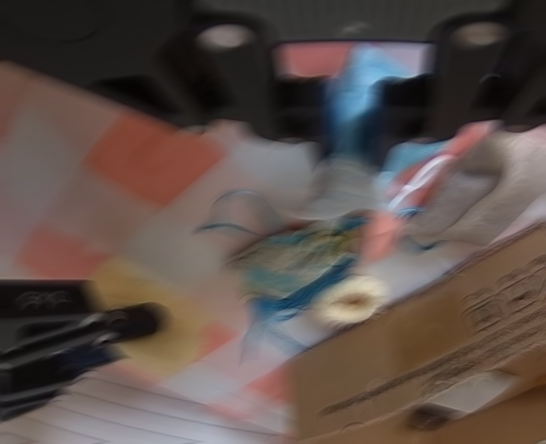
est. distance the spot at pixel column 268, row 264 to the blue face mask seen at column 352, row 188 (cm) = 12.0
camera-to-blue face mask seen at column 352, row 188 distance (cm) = 13.3
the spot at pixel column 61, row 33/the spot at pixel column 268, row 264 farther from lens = spot at pixel column 268, row 264
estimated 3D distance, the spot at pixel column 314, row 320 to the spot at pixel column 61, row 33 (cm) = 27.9
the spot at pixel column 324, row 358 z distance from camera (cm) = 30.8
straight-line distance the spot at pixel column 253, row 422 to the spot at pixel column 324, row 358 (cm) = 17.5
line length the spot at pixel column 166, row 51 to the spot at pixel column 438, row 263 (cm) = 24.2
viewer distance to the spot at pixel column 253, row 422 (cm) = 42.8
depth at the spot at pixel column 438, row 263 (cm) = 26.9
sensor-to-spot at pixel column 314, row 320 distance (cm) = 31.2
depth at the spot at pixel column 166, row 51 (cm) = 7.2
